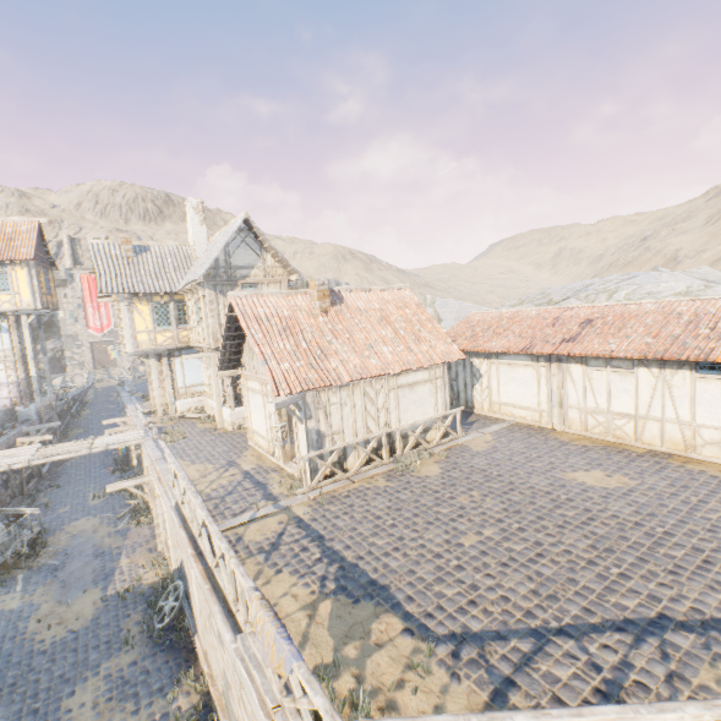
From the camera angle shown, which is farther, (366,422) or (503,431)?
(503,431)

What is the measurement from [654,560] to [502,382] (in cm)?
958

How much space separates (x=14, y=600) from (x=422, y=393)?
15109 millimetres

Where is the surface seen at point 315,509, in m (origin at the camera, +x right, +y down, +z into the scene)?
(-1.21, 3.92, 10.36)

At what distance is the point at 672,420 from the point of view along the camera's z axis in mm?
11966

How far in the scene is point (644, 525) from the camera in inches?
340

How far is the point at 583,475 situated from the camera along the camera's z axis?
36.7 ft

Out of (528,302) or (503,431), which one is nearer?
(503,431)

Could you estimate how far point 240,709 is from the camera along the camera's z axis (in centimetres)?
691

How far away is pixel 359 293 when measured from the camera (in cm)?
1550

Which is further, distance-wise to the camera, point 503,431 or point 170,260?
point 170,260

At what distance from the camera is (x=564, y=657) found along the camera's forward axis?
5.68m

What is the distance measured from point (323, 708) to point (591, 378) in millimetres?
13100

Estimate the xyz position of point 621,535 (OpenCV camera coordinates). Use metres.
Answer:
(5.39, 3.62, 8.36)

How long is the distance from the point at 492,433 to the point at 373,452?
5128 mm

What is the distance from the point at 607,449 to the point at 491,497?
5.21m

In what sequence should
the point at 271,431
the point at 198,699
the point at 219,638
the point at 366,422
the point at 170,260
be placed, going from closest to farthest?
the point at 219,638, the point at 198,699, the point at 366,422, the point at 271,431, the point at 170,260

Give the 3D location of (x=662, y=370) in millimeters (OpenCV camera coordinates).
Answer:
(9006, 288, 11963)

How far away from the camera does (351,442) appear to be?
12.0 metres

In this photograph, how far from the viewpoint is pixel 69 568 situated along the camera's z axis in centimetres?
1413

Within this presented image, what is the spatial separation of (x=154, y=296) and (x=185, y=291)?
2514mm

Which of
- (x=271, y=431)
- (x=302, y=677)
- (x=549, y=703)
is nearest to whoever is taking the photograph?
(x=302, y=677)

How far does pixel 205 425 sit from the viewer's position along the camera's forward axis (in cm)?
1982
